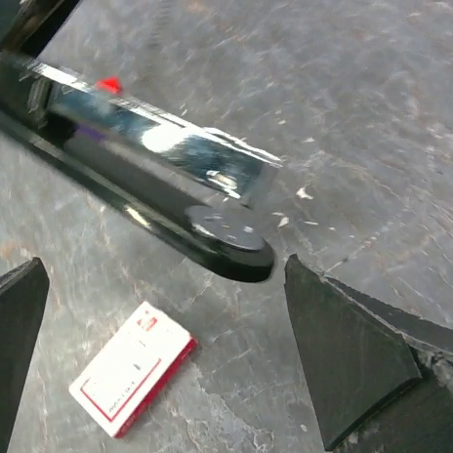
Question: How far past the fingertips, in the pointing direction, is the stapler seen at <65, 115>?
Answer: 5.3 cm

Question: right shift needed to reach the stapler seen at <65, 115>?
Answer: no

